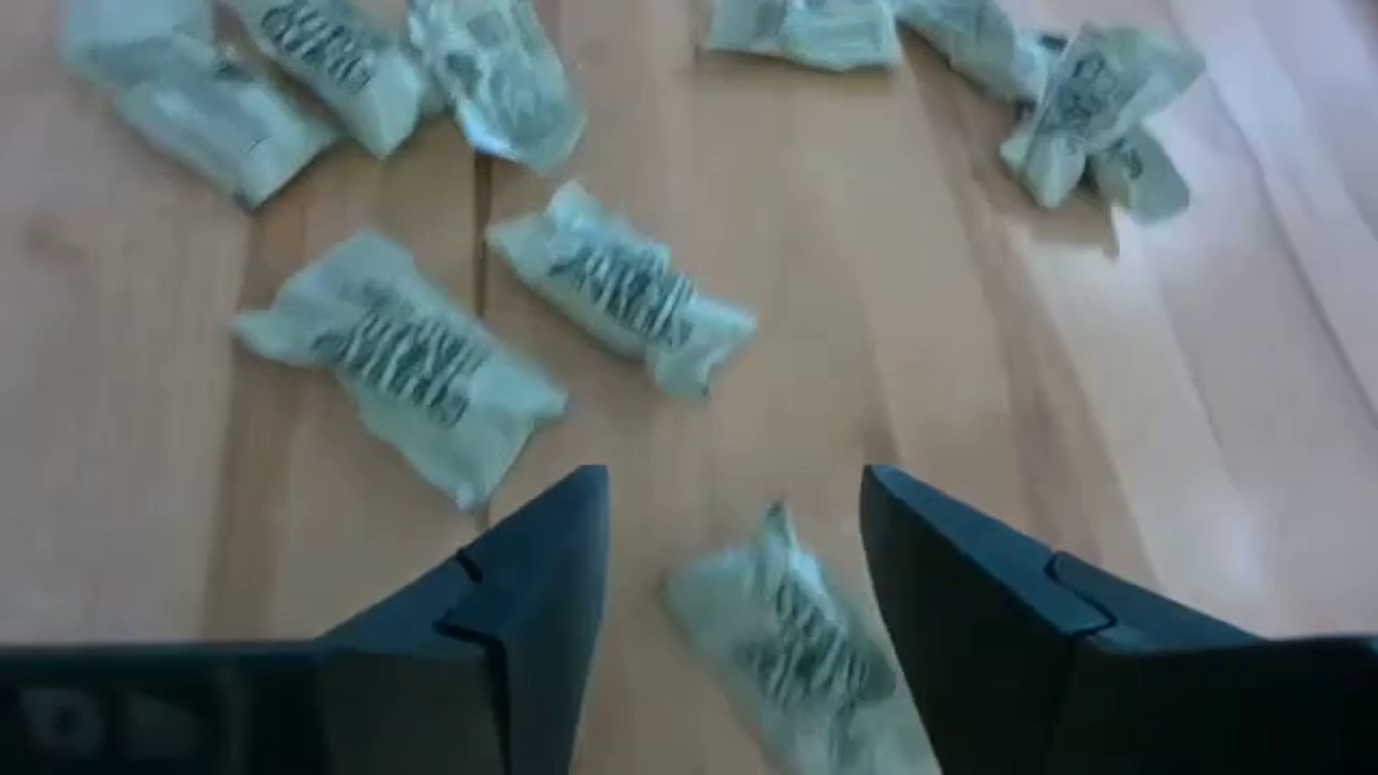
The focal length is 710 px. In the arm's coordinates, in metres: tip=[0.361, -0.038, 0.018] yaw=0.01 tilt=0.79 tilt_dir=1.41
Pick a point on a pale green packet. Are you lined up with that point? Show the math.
Pale green packet: at (763, 612)
Spot straight below the gripper: (712, 540)
Error right in the image ≈ 0.008 m
Error up in the image ≈ -0.014 m
Image right, in the arm's axes = (cos(yaw), sin(yaw)) = (cos(0.01), sin(0.01)) = (1.000, 0.010)
Image up, in the arm's axes = (-sin(yaw), cos(yaw)) = (-0.010, 1.000)
Move = error right · image right + error up · image up = 0.008 · (1.000, 0.010) + (-0.014) · (-0.010, 1.000) = (0.008, -0.014) m
Goal = tip + move = (0.361, -0.038) + (0.008, -0.014) = (0.369, -0.052) m
Distance to move = √(0.008² + (-0.014)²) = 0.016 m
Lined up (within 0.02 m)? 0.016 < 0.02, so yes
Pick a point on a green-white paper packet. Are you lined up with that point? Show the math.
Green-white paper packet: at (457, 399)
Spot straight below the gripper: (712, 540)
Error right in the image ≈ -0.049 m
Error up in the image ≈ 0.021 m
Image right, in the arm's axes = (cos(yaw), sin(yaw)) = (cos(0.01), sin(0.01)) = (1.000, 0.010)
Image up, in the arm's axes = (-sin(yaw), cos(yaw)) = (-0.010, 1.000)
Move = error right · image right + error up · image up = -0.049 · (1.000, 0.010) + 0.021 · (-0.010, 1.000) = (-0.049, 0.021) m
Goal = tip + move = (0.361, -0.038) + (-0.049, 0.021) = (0.312, -0.017) m
Distance to move = √((-0.049)² + 0.021²) = 0.053 m
Lined up (within 0.02 m)? 0.053 ≥ 0.02, so no
